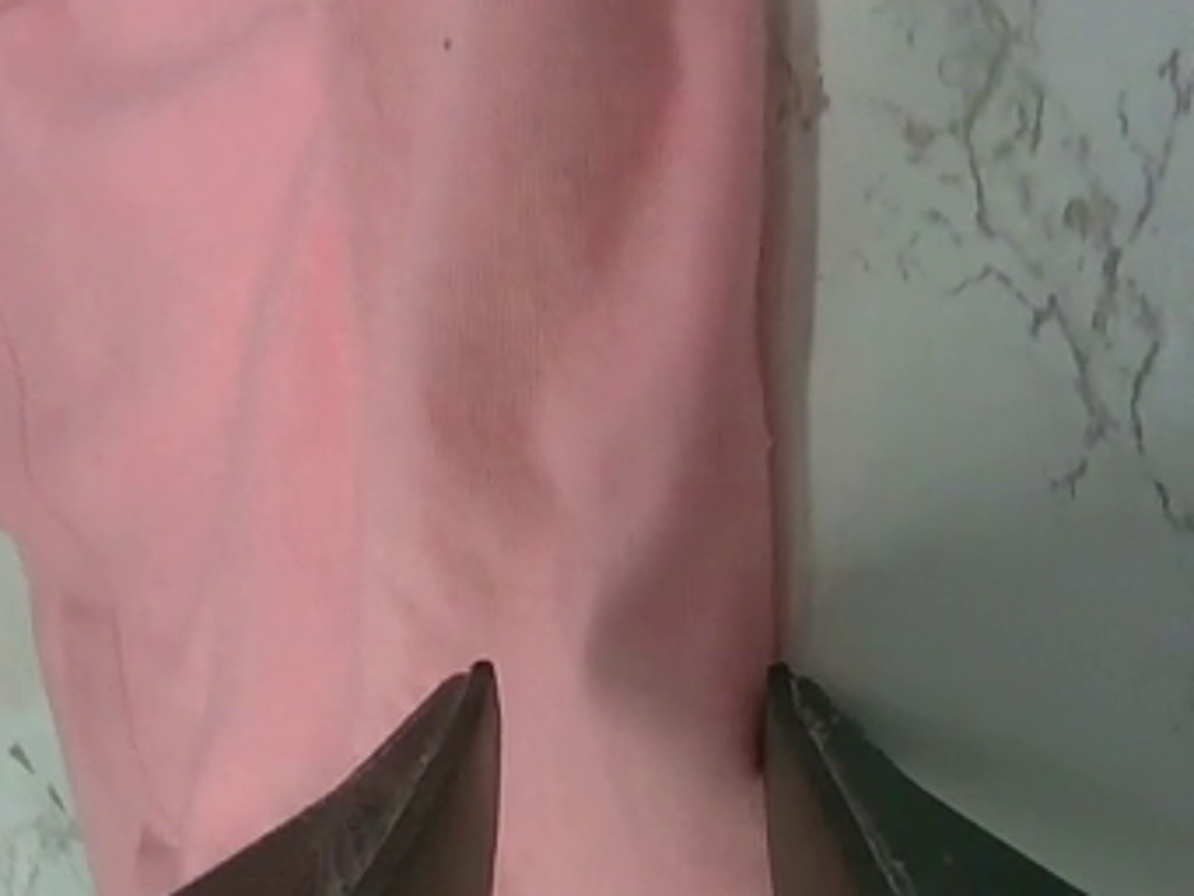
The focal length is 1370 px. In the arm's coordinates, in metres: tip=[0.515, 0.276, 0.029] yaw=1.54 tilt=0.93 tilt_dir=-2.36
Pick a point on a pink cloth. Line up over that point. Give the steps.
Pink cloth: at (323, 5)
Going straight down, the gripper lands at: (652, 695)
Error right in the image ≈ -0.043 m
Error up in the image ≈ 0.074 m
Image right, in the arm's axes = (cos(yaw), sin(yaw)) = (cos(1.54), sin(1.54)) = (0.031, 1.000)
Image up, in the arm's axes = (-sin(yaw), cos(yaw)) = (-1.000, 0.031)
Move = error right · image right + error up · image up = -0.043 · (0.031, 1.000) + 0.074 · (-1.000, 0.031) = (-0.075, -0.041) m
New position = tip + move = (0.515, 0.276) + (-0.075, -0.041) = (0.440, 0.235) m
Length of the move = √((-0.075)² + (-0.041)²) = 0.085 m
Lined up to begin with (within 0.02 m)? 0.085 ≥ 0.02, so no
